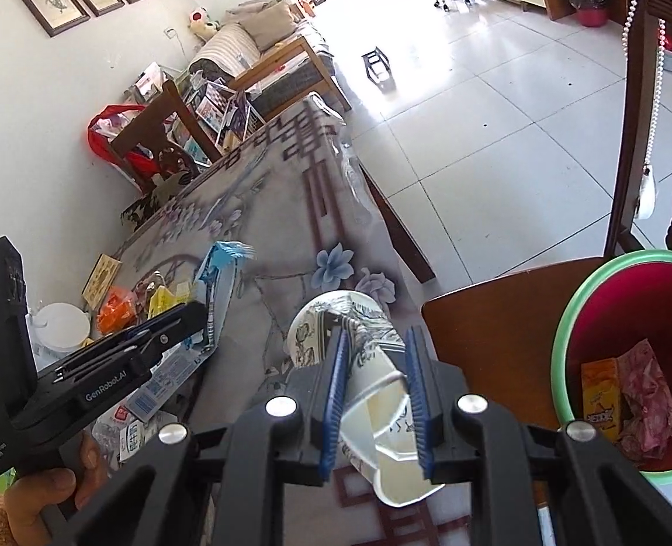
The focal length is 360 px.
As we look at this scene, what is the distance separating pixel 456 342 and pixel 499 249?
2.070 feet

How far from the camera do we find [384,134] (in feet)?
5.93

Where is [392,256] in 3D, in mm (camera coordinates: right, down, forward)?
(64, -19, 400)

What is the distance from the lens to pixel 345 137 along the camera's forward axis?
1.919ft

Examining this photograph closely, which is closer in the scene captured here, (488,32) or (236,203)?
(236,203)

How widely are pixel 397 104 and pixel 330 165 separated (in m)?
1.65

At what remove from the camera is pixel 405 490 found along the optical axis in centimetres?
11.6

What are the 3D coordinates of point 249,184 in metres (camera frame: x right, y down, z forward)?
(-0.161, -0.159, 0.633)

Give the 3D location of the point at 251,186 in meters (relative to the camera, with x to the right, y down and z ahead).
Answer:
(-0.155, -0.154, 0.627)

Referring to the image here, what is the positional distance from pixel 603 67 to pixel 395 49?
1.64 meters

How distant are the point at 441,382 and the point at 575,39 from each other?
7.628 ft

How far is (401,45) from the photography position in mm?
2378

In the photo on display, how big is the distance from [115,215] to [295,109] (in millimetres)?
913

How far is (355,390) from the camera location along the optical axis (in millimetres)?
115

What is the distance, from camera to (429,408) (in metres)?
0.08

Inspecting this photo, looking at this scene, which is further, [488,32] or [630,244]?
[488,32]

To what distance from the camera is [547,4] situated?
1.51 meters

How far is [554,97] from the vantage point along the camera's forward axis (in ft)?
4.24

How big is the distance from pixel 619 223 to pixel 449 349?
0.37 meters

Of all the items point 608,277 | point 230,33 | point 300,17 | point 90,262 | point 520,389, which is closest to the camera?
point 608,277

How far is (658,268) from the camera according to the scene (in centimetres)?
27.3

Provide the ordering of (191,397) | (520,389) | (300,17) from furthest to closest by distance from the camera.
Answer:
(300,17) → (520,389) → (191,397)

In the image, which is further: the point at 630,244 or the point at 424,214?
the point at 424,214
